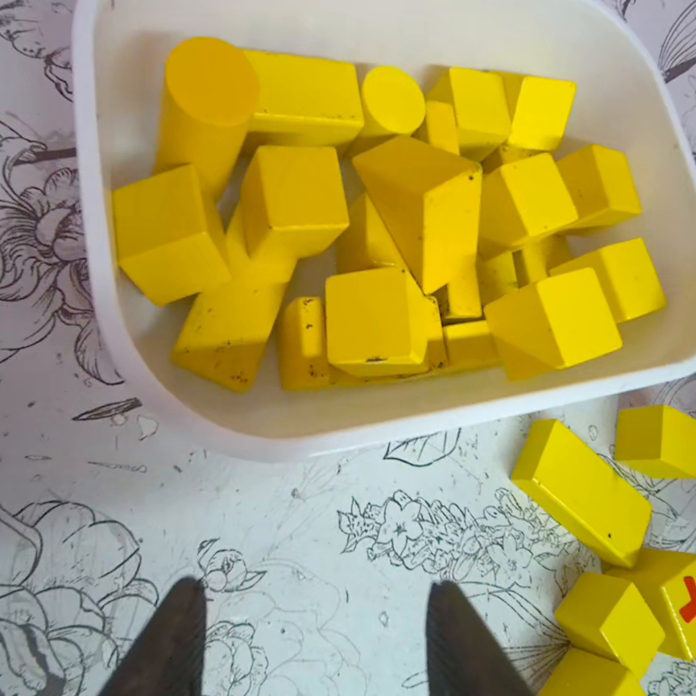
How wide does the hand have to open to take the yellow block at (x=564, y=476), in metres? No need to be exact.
0.03
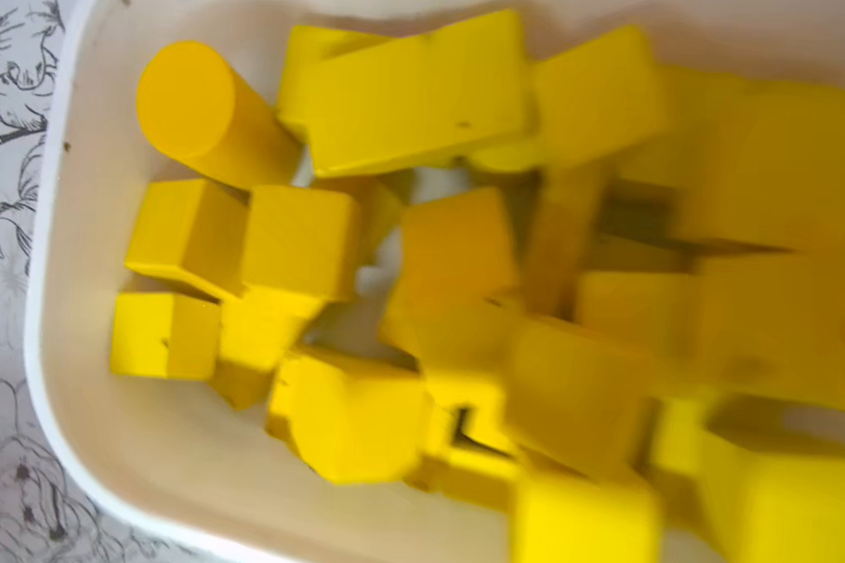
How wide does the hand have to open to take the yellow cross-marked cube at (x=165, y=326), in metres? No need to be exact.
0.03
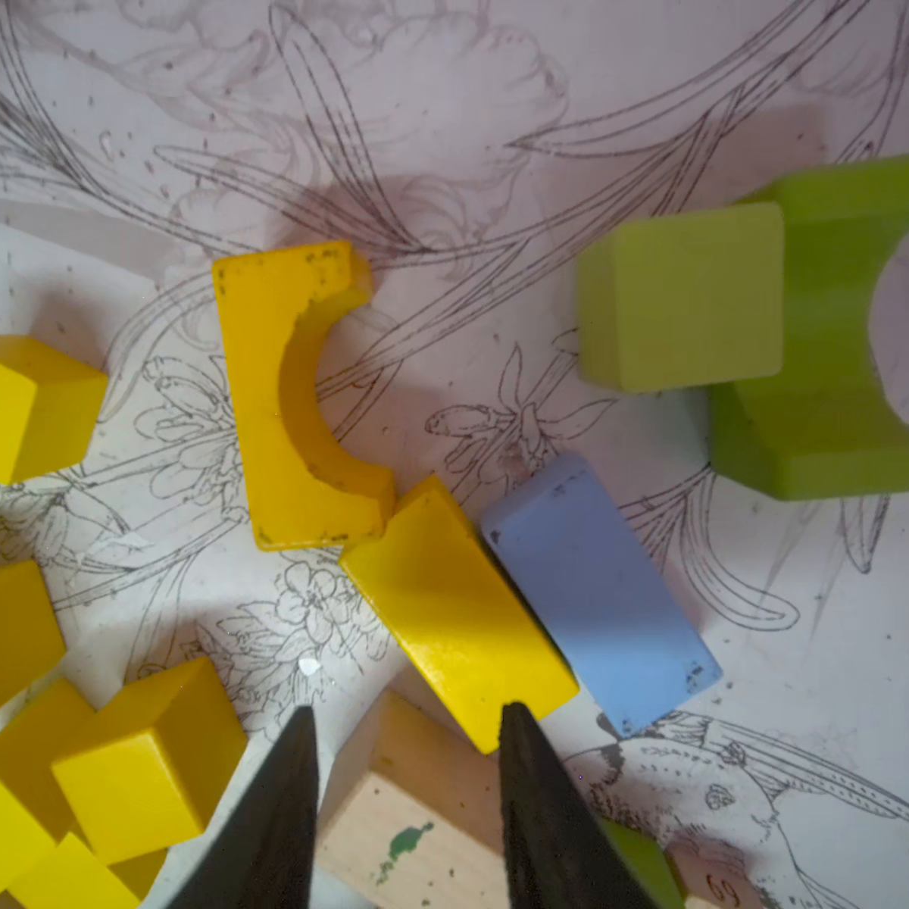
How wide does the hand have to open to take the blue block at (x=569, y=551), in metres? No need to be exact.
0.03
